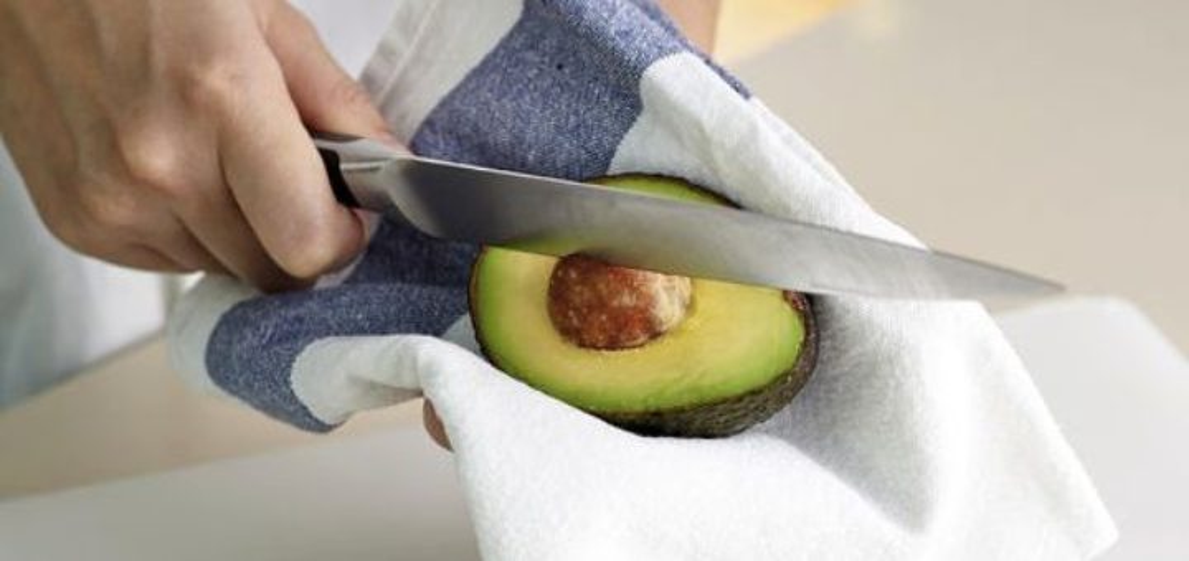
| the avocado half grip opening (inches) | 3 |
